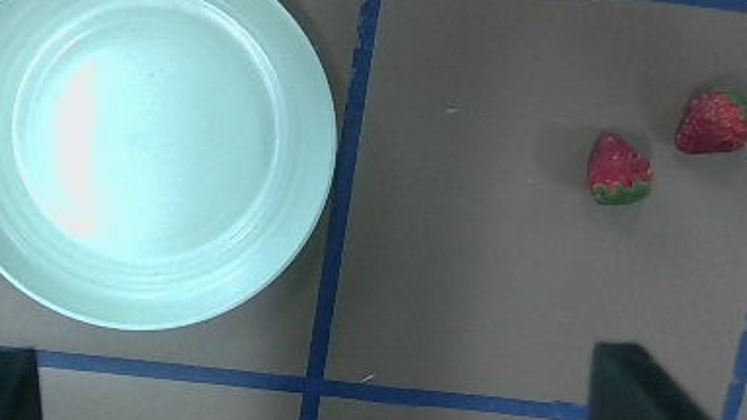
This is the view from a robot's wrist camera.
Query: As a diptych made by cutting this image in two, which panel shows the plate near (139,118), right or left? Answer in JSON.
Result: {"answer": "left"}
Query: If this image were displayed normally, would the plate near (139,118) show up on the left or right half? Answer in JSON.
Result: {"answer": "left"}
